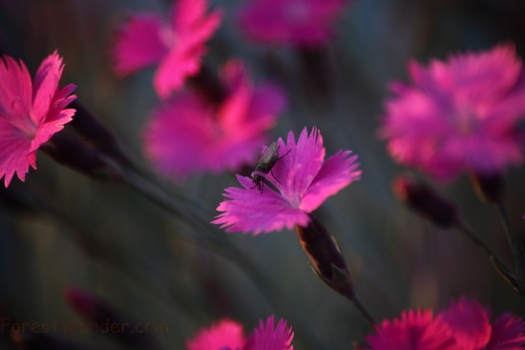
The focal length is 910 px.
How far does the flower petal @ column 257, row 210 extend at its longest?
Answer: 13 mm
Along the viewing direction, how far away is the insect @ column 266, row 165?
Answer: 136 mm
